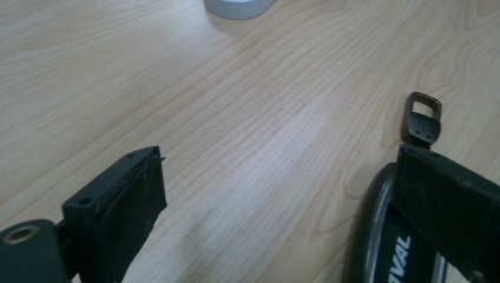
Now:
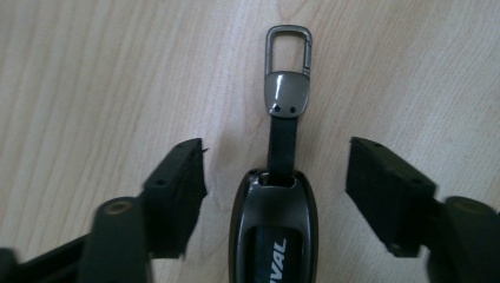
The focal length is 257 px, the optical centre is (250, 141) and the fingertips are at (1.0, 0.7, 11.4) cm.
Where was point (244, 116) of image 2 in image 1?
[382, 135]
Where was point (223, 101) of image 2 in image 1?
[368, 121]
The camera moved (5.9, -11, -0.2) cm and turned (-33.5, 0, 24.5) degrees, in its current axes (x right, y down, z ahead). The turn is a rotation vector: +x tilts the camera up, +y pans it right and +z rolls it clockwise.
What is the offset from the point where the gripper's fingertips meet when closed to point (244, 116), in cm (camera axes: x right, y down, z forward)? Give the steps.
Same point in image 1: (382, 135)
Lens distortion: small
With the camera's turn undone = (382, 135) rotated by (33.5, 0, -24.5) degrees = (365, -113)
Shift in y = -113 - 116 = -229 px
Pixels from centre = -113 - 141 = -254 px
Depth = (focal length × move down - pixels from centre × move ahead) / shift = (257 × (-11) - (-254) × (-0.2)) / (-229) = (-2827 - 50.8) / (-229) = -2877.8 / (-229) = 12.6 cm
Right of the camera = (x - centre x) × depth / focal length = (244 - 250) × 12.6 / 257 = -0.3 cm
Down from the camera = (y - centre y) × depth / focal length = (116 - 141) × 12.6 / 257 = -1.2 cm
From the fingertips = (right, down, depth) - fingertips = (-0.3, -1.2, 12.6) - (1.0, 0.7, 11.4) = (-1.3, -1.9, 1.2) cm
Between the fingers? no
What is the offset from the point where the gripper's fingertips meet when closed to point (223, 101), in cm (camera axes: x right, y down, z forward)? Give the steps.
Same point in image 1: (368, 121)
Lens distortion: small
With the camera's turn undone = (368, 121) rotated by (33.5, 0, -24.5) degrees = (343, -127)
Shift in y = -127 - 101 = -228 px
Pixels from centre = -127 - 141 = -268 px
Depth = (focal length × move down - pixels from centre × move ahead) / shift = (257 × (-11) - (-268) × (-0.2)) / (-228) = (-2827 - 53.6) / (-228) = -2880.6 / (-228) = 12.6 cm
Right of the camera = (x - centre x) × depth / focal length = (223 - 250) × 12.6 / 257 = -1.3 cm
Down from the camera = (y - centre y) × depth / focal length = (101 - 141) × 12.6 / 257 = -2.0 cm
From the fingertips = (right, down, depth) - fingertips = (-1.3, -2.0, 12.6) - (1.0, 0.7, 11.4) = (-2.3, -2.7, 1.2) cm
Between the fingers? no
